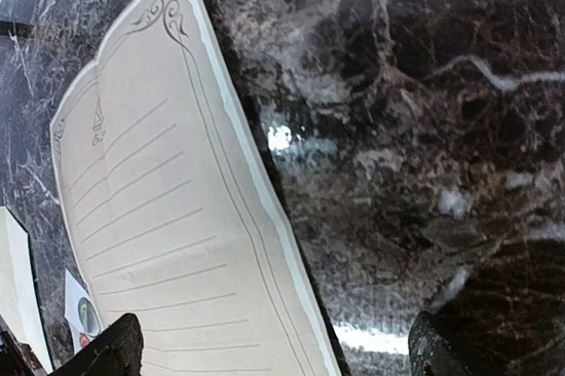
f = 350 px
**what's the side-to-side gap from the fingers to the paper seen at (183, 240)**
4.2 cm left, roughly.

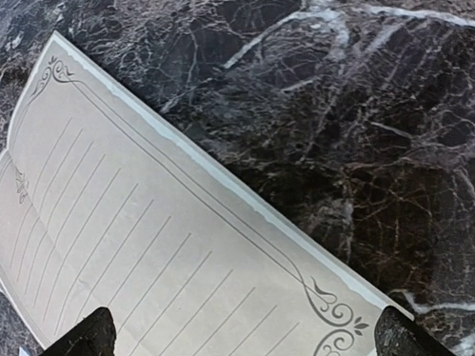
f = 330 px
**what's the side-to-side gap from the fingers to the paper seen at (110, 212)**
7.0 cm left, roughly.

